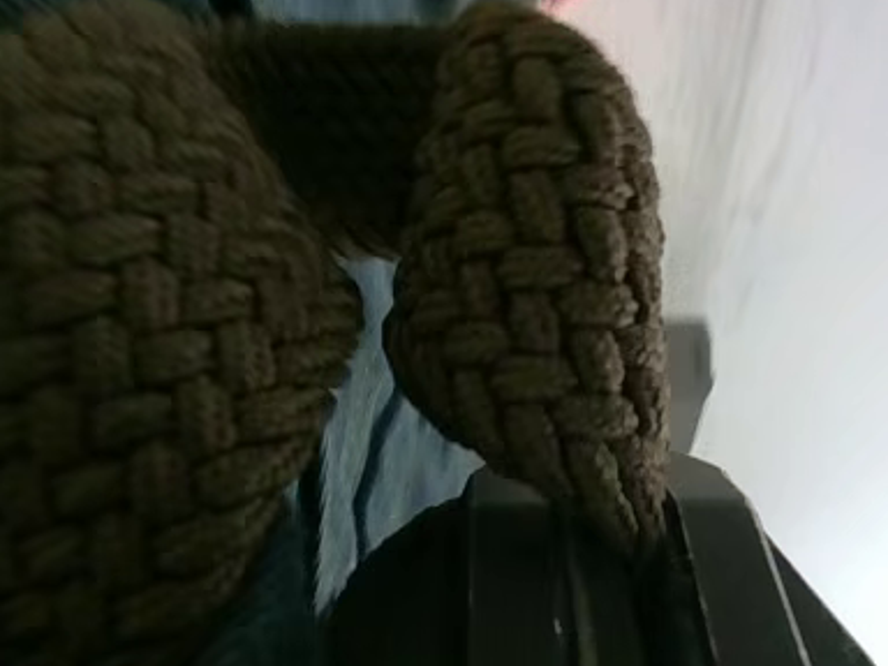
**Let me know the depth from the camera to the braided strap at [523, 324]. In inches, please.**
3

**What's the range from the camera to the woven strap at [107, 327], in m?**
0.06

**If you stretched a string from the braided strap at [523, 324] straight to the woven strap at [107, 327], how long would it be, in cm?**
3

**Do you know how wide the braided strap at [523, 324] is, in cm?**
2

